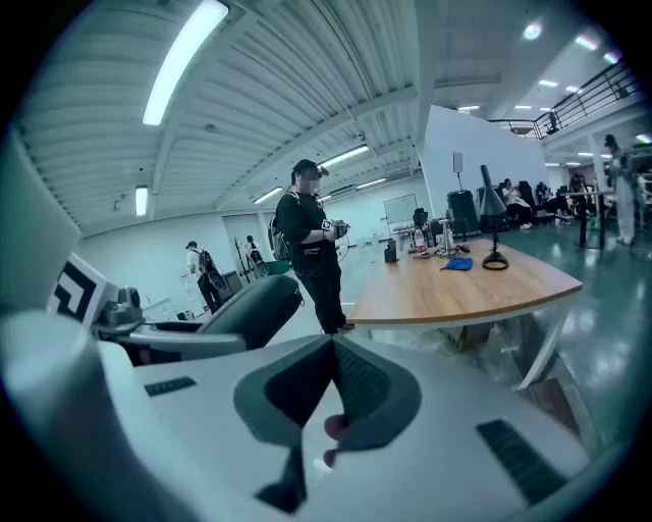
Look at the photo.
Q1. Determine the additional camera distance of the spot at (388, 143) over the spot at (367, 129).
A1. Roughly 0.65 m.

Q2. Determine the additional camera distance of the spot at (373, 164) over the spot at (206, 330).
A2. Roughly 4.20 m.

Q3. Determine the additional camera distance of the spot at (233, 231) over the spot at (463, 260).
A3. Roughly 3.82 m.

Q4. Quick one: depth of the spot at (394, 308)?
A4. Estimated at 0.57 m.

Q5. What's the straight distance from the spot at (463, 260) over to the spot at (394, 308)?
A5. Around 0.58 m, point to point.

